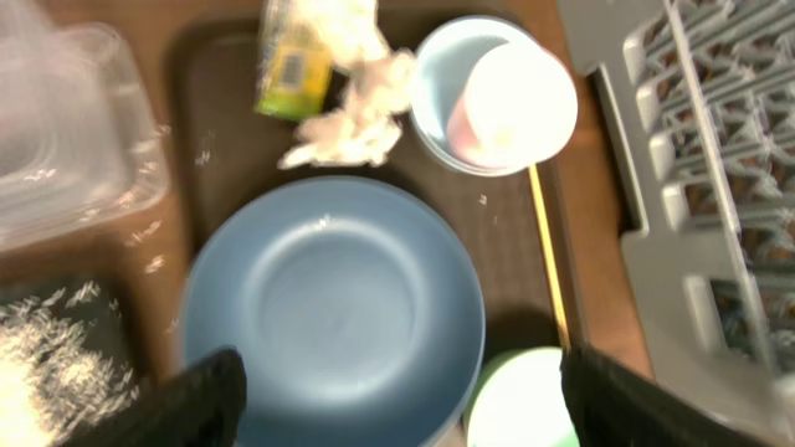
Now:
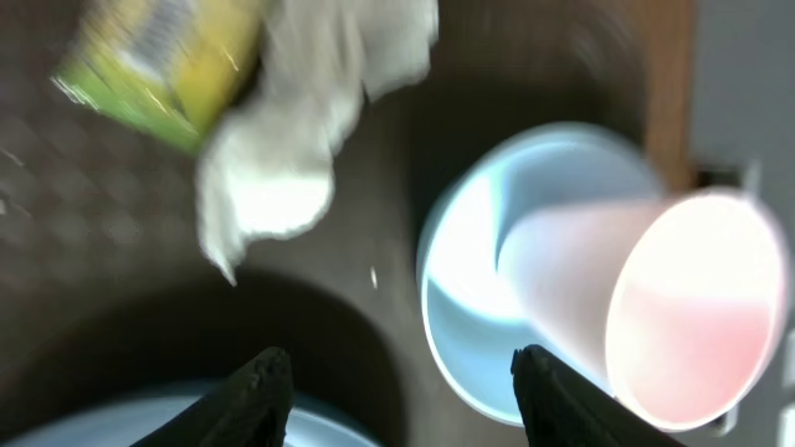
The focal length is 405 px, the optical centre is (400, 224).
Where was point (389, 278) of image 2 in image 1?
[405, 171]
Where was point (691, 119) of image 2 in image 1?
[569, 52]
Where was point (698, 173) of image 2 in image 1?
[584, 81]
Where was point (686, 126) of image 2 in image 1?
[567, 56]
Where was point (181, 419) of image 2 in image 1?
on the gripper
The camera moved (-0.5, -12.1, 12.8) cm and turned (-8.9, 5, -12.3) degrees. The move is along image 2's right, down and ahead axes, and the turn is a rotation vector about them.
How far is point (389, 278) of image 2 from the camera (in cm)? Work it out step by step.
Same point in image 1: (405, 171)
Lens distortion: small
Corrected for the turn = (405, 171) rotated by (8.9, -5, 12.3) degrees = (388, 104)
Shift in y = 104 - 278 = -174 px
Pixels from centre = 104 - 224 = -120 px
Depth = (focal length × move down - pixels from centre × move ahead) / shift = (405 × (-12.1) - (-120) × 12.8) / (-174) = (-4900.5 - (-1536)) / (-174) = -3364.5 / (-174) = 19.3 cm
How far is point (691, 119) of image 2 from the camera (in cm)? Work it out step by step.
Same point in image 1: (569, 52)
Lens distortion: small
Corrected for the turn = (569, 52) rotated by (8.9, -5, 12.3) degrees = (580, 20)
Shift in x = 580 - 691 = -111 px
Pixels from centre = 580 - 400 = 180 px
Depth = (focal length × move right - pixels from centre × move ahead) / shift = (405 × (-0.5) - 180 × 12.8) / (-111) = (-202.5 - 2304) / (-111) = -2506.5 / (-111) = 22.6 cm
